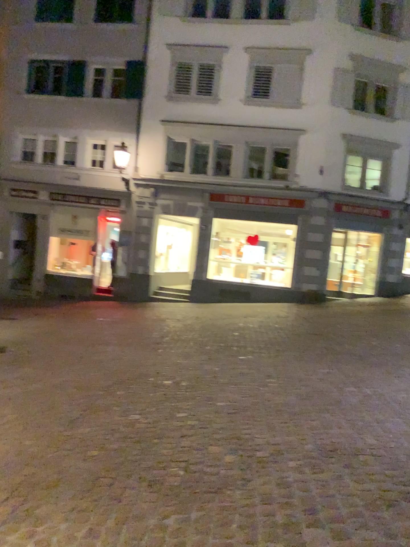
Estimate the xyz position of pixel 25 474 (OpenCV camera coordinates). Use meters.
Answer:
(-1.09, 1.26, 2.76)

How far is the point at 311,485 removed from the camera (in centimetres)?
255

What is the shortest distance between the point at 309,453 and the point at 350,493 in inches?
21.7

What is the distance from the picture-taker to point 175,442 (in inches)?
127

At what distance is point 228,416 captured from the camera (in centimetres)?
376

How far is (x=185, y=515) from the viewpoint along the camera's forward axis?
2262 mm

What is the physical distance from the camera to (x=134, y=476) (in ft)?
8.87

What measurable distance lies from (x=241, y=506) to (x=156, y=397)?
2081mm

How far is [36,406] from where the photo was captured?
407 cm

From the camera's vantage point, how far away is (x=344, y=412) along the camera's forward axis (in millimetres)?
3803

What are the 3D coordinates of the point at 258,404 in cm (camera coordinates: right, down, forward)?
(49, 123, 409)

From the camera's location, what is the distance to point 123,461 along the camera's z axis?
291cm

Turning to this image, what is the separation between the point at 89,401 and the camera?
418cm

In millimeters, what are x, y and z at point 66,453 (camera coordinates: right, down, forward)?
(-935, 1256, 3070)
